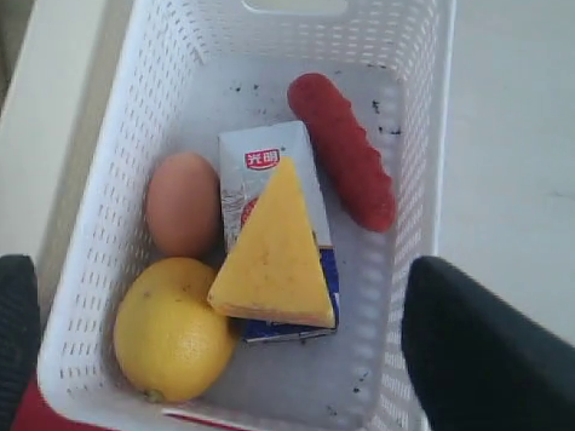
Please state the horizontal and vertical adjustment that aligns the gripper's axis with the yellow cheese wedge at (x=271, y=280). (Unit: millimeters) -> right 21 millimeters, then down 65 millimeters
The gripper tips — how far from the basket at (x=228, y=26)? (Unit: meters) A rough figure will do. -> 0.24 meters
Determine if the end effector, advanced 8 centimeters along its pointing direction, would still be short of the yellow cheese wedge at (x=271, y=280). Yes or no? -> yes
